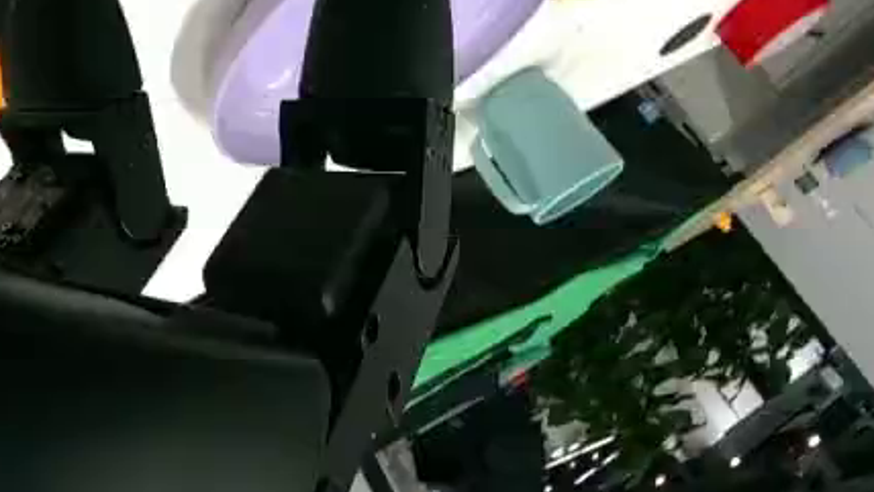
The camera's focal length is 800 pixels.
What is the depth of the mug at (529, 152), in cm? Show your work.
True span ≈ 8.6 cm
Edges: (489, 185), (583, 110)
Span in pixels = √((583 - 489)² + (185 - 110)²) = 120 px
Depth = focal length × true span / span in pixels = 800 × 8.6 / 120 = 57.3 cm
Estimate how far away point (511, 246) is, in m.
1.046
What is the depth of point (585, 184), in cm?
58.7
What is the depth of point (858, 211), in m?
2.231
